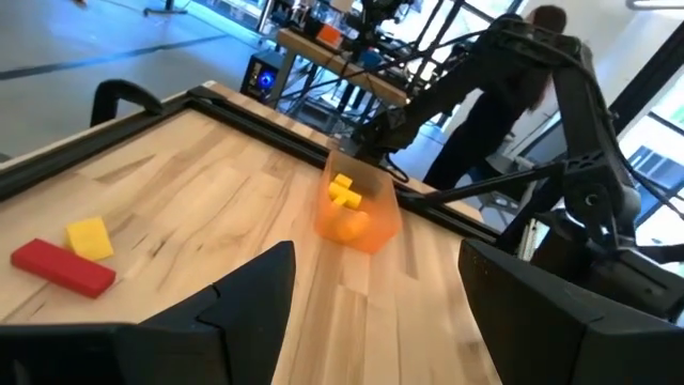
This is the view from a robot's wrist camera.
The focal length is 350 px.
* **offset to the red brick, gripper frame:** 26.0 cm left; 10.5 cm down; 16.5 cm forward
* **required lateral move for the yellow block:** left
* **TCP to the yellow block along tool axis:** 20.1 cm
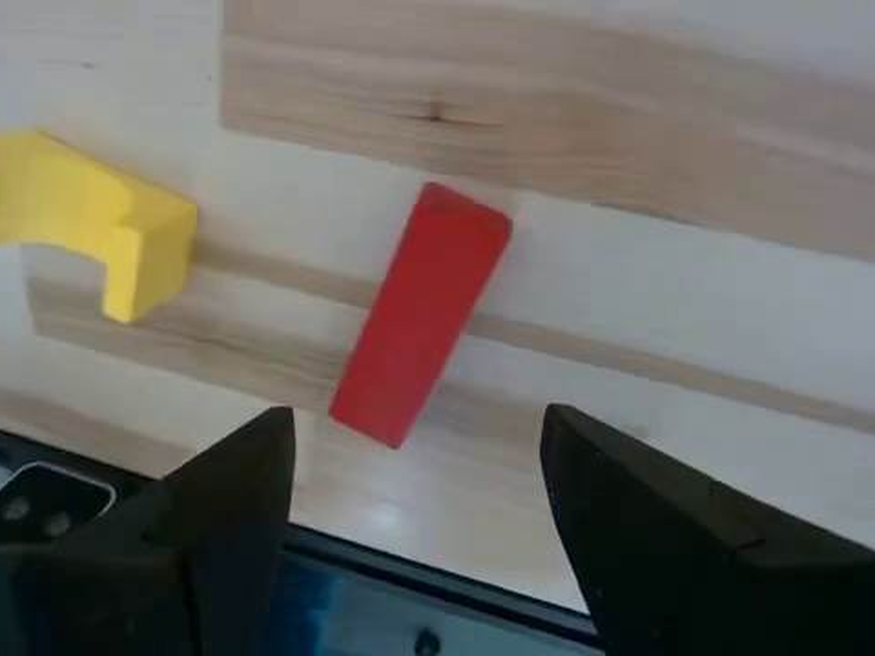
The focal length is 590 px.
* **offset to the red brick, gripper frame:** 0.5 cm right; 0.6 cm up; 5.4 cm forward
